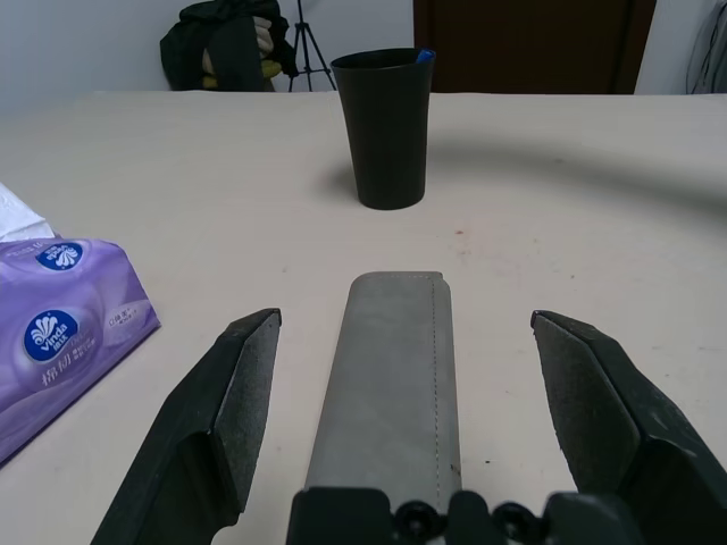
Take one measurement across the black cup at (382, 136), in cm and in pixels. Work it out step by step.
Physical span ≈ 13.5 cm
Edge pixels: (382, 50), (382, 209)
Span in pixels = 209 − 50 = 159 px
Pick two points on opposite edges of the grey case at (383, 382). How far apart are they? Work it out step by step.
Physical span ≈ 5.7 cm
Edge pixels: (330, 371), (456, 399)
Span in pixels = √((456 − 330)² + (399 − 371)²) = 129 px
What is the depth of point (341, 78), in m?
0.330
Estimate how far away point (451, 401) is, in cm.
19.1
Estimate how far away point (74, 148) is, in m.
0.642
